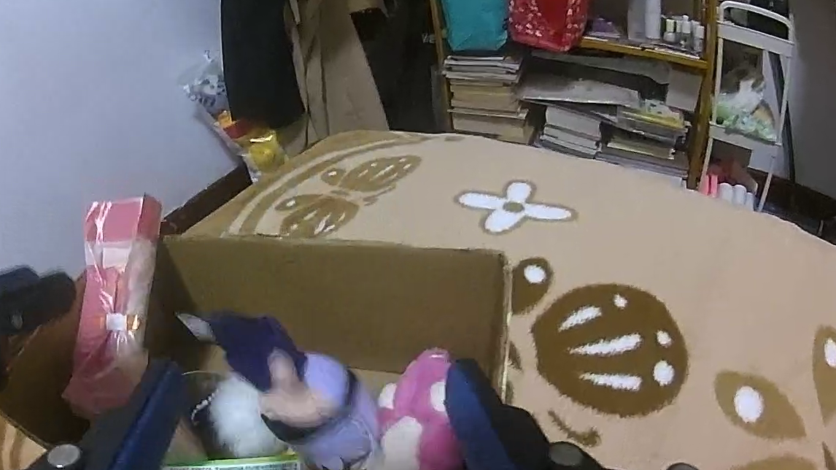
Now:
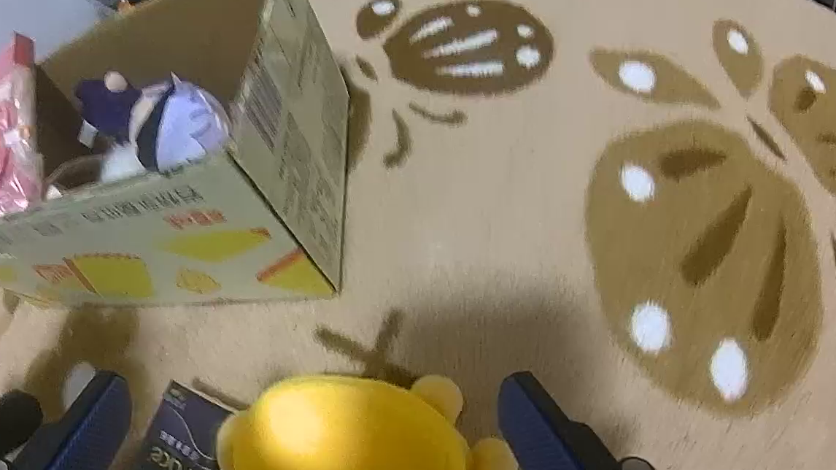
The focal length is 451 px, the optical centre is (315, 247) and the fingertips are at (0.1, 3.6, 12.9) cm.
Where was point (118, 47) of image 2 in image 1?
[275, 274]
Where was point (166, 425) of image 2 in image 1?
out of view
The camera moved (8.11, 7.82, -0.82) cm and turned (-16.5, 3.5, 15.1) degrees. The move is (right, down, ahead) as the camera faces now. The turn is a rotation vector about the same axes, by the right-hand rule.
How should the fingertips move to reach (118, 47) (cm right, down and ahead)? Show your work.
Match in image 1: (275, 274)
Lens distortion: too large to triangulate
Depth by eye: about 24.8 cm
Right of the camera: about -12.6 cm
Down from the camera: about -12.8 cm
Offset = (right, down, depth) - fingertips = (-12.6, -12.8, 24.8) - (0.1, 3.6, 12.9) = (-12.7, -16.4, 11.9) cm
Between the fingers? no
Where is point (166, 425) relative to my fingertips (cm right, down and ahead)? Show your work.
Match in image 1: out of view, so can't triangulate
Depth by eye: about 18.8 cm
Right of the camera: about -6.8 cm
Down from the camera: about 8.2 cm
Offset = (right, down, depth) - fingertips = (-6.8, 8.2, 18.8) - (0.1, 3.6, 12.9) = (-6.9, 4.6, 5.9) cm
Between the fingers? no
